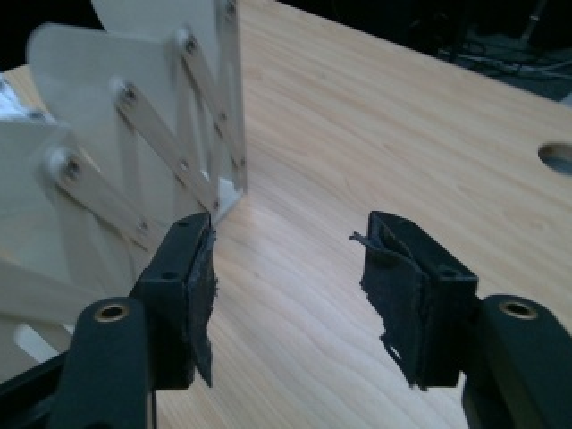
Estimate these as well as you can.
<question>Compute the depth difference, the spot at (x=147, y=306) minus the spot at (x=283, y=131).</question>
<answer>Approx. -314 mm.</answer>
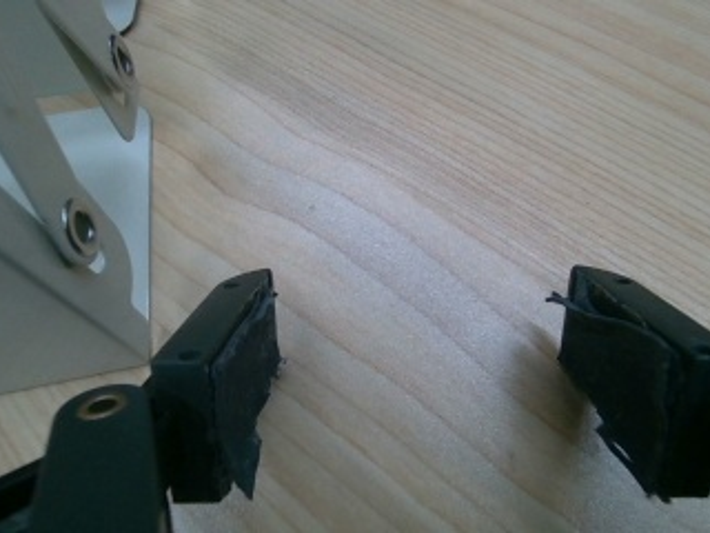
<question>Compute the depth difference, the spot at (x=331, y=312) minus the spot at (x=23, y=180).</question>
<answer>Approx. 40 mm.</answer>
